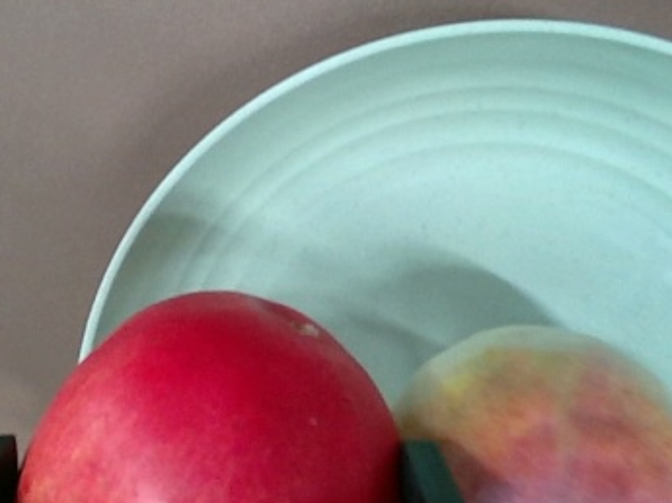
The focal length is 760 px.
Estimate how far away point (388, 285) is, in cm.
20.8
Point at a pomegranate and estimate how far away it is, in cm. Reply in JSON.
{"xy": [205, 472], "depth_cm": 12.2}
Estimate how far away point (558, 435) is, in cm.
15.7
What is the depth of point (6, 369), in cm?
23.1
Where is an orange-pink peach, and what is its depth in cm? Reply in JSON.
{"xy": [571, 451], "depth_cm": 15.4}
